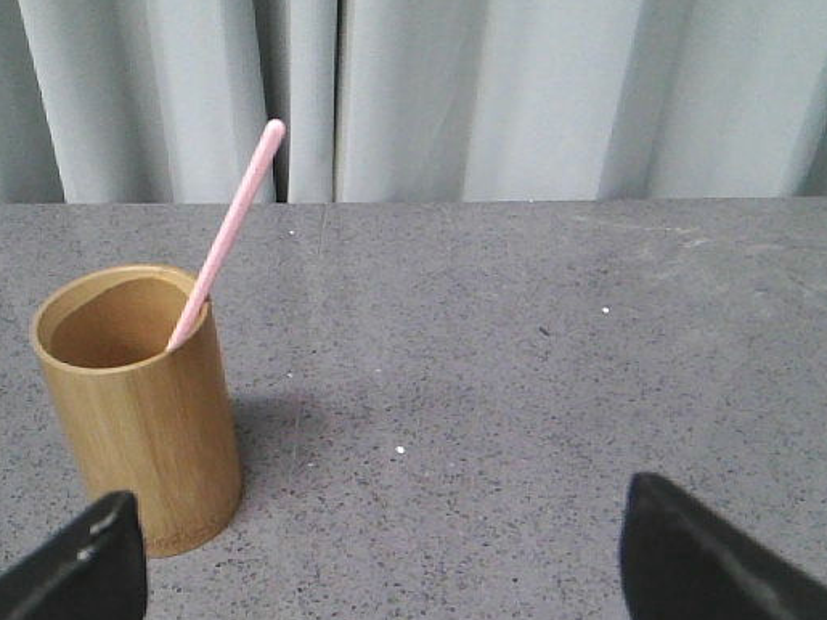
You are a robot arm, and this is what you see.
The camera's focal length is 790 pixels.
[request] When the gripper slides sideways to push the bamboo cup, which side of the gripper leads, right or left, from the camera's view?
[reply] left
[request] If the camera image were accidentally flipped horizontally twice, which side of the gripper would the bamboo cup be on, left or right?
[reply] left
